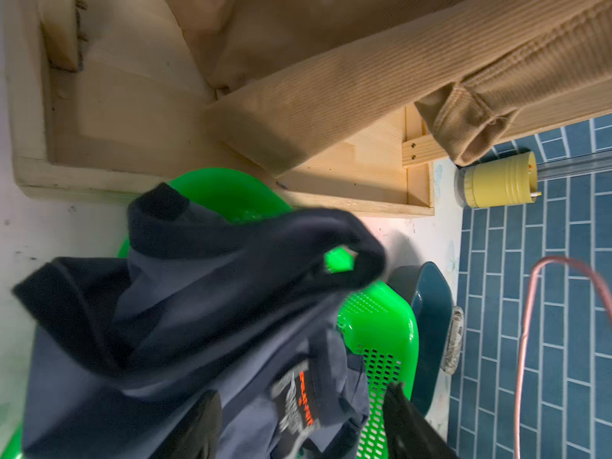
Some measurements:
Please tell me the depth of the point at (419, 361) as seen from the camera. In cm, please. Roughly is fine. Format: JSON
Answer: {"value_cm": 50}
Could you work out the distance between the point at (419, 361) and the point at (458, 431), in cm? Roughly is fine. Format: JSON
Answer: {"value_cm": 40}
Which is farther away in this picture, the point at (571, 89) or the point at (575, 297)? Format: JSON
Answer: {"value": "point at (575, 297)"}
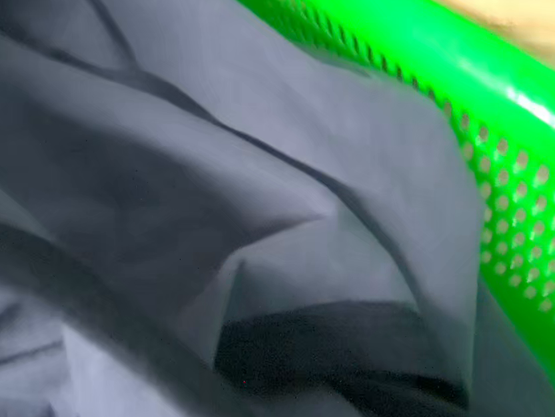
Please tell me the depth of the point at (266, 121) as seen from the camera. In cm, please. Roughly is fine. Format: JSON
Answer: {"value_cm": 15}
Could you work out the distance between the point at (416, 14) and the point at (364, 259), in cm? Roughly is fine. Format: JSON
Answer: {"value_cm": 8}
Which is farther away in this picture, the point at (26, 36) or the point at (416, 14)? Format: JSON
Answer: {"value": "point at (26, 36)"}
